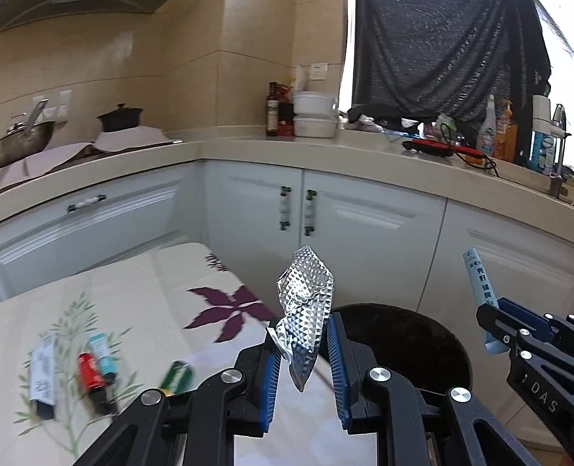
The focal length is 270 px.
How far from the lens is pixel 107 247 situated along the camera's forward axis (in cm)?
63.6

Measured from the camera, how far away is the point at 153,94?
1093 millimetres

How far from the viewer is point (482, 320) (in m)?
0.141

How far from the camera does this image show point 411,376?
0.400 metres

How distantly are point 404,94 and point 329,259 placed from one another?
809mm

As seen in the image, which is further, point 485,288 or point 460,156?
point 460,156

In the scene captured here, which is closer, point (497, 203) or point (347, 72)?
point (497, 203)

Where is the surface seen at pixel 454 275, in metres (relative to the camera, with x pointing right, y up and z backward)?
(0.354, -0.084, -0.482)

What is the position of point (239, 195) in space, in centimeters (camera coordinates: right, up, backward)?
(-14.5, 11.4, -79.6)

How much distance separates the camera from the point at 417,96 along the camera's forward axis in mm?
915

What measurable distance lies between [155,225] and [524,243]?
952 millimetres

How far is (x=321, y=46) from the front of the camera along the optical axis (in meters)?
1.023

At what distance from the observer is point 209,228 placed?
0.939m

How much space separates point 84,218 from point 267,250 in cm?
54.7

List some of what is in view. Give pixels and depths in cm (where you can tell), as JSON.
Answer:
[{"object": "floral tablecloth", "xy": [149, 297], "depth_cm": 33.1}, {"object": "dark cloth", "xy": [444, 41]}, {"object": "crumpled silver foil wrapper", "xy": [306, 302], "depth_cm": 12.0}, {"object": "wok", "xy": [18, 141]}, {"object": "beige counter", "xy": [301, 149], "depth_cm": 60.1}, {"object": "dark pot", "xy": [120, 117], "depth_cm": 77.7}]

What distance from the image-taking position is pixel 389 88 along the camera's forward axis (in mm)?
970

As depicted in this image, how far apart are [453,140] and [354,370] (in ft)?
3.380
